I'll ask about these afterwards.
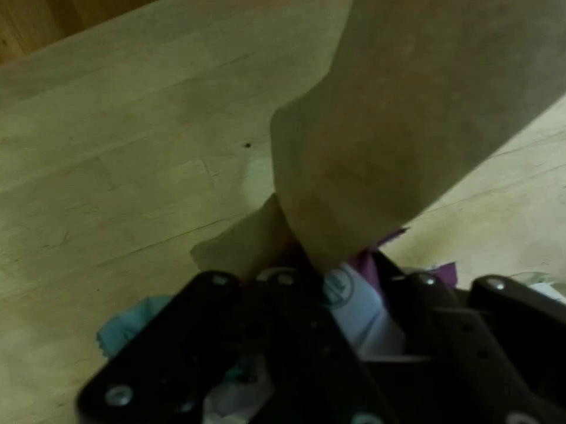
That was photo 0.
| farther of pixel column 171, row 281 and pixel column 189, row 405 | pixel column 171, row 281 |
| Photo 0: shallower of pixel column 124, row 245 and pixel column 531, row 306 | pixel column 531, row 306 |
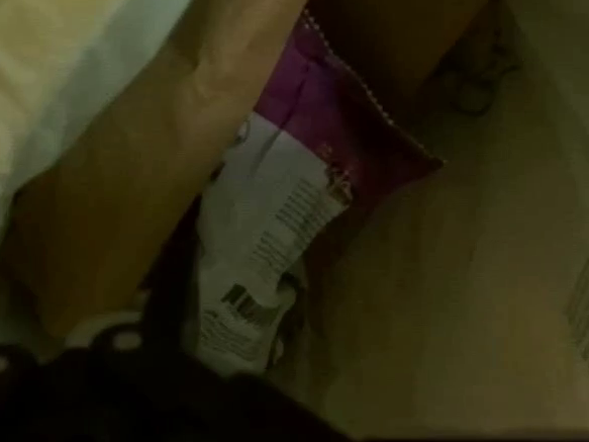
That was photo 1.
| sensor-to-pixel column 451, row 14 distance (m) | 0.26 |
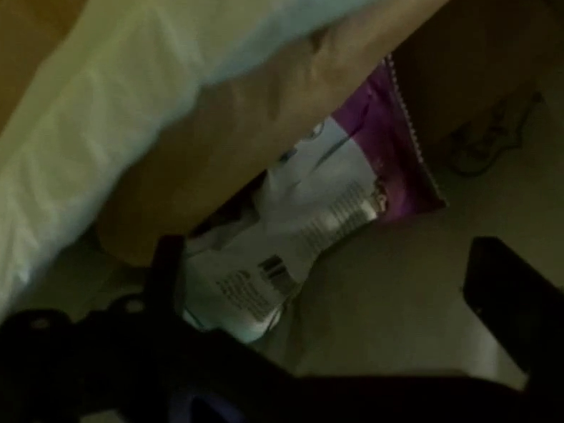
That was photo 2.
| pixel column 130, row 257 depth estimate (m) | 0.18 |
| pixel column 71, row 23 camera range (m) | 0.26 |
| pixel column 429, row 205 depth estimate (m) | 0.22 |
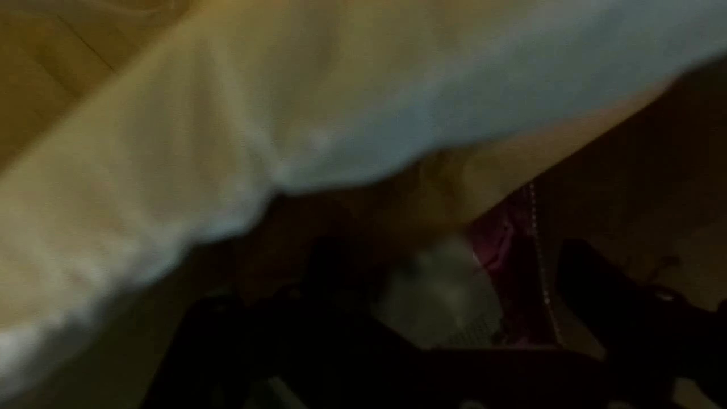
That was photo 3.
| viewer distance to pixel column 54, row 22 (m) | 0.22 |
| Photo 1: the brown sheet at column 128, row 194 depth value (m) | 0.21 |
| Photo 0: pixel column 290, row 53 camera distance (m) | 0.26 |
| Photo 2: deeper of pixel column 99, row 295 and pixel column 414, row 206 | pixel column 414, row 206 |
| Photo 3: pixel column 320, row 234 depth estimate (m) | 0.15 |
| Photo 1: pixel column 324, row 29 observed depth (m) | 0.27 |
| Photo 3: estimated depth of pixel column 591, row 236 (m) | 0.17 |
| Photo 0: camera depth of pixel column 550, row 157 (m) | 0.30 |
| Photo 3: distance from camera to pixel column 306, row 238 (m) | 0.16 |
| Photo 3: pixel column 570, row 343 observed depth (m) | 0.16 |
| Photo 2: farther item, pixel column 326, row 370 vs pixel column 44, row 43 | pixel column 44, row 43 |
